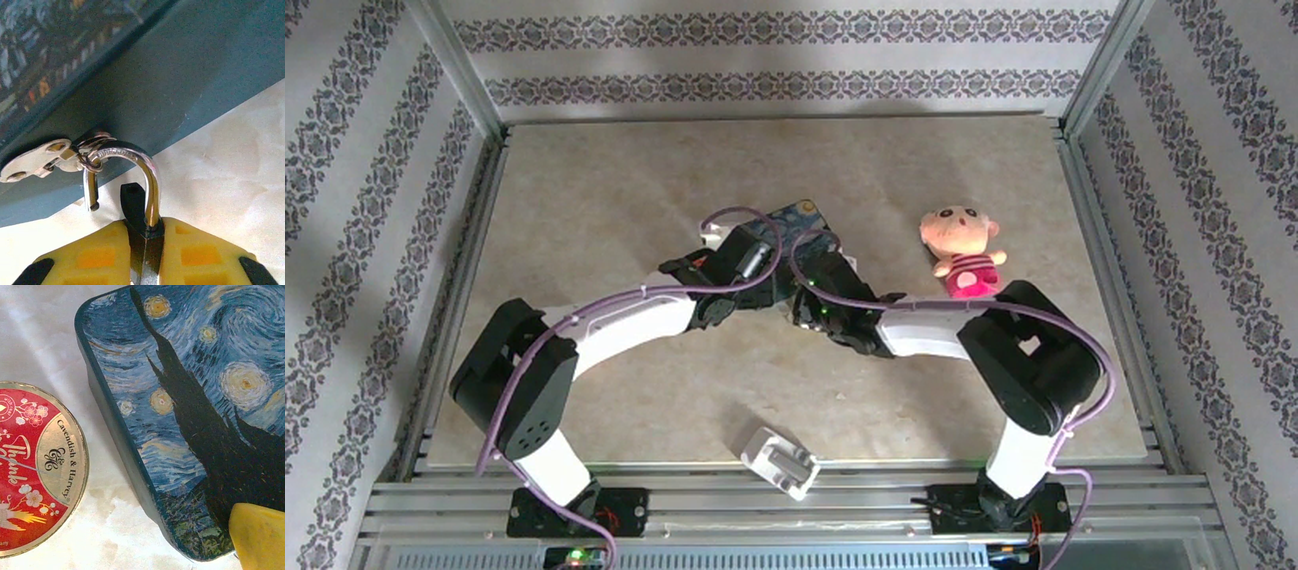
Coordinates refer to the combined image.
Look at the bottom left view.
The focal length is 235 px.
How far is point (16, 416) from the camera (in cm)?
13.6
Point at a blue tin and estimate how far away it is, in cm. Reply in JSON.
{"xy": [203, 403], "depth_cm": 10.4}
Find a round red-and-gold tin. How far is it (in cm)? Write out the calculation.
Pixel: (1, 463)
Edges: (6, 382), (6, 556)
Size in the image = 556 - 382 = 174 px
True size ~ 9.7 cm
Depth = focal length * true size / size in the image = 235 * 9.7 / 174 = 13.1 cm
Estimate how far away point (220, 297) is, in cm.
11.2
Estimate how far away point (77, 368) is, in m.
0.184
